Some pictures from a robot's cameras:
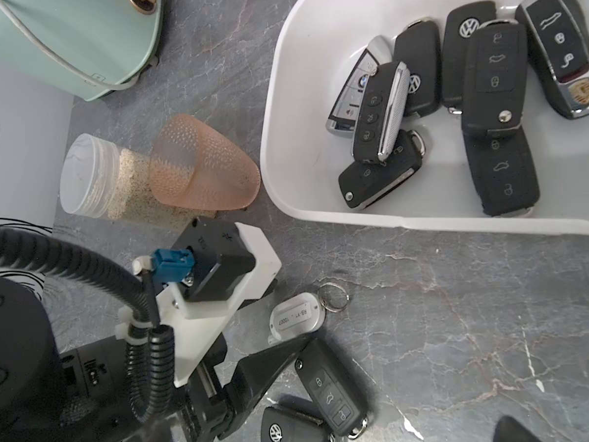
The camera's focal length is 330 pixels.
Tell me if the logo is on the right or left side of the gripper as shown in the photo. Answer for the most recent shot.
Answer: right
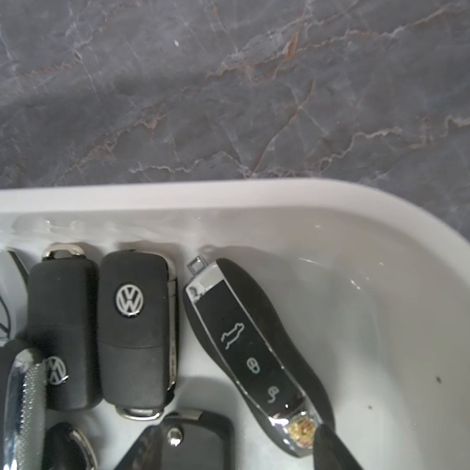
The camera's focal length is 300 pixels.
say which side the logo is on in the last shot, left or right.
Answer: left
